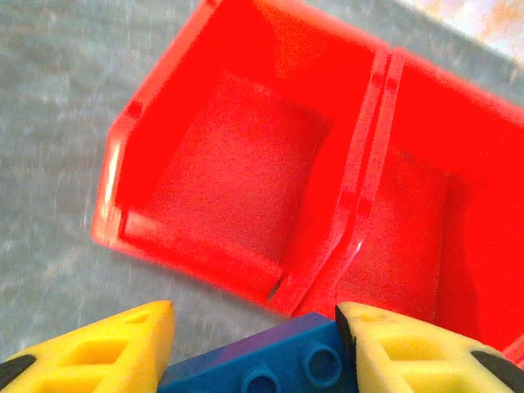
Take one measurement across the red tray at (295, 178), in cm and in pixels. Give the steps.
Physical size ≈ 18.3 cm
Opposite edges: (283, 313), (387, 46)
Size in pixels = √((387 − 283)² + (313 − 46)²) = 287 px
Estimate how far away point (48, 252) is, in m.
0.194
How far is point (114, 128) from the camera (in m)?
0.149
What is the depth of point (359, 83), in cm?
22.1
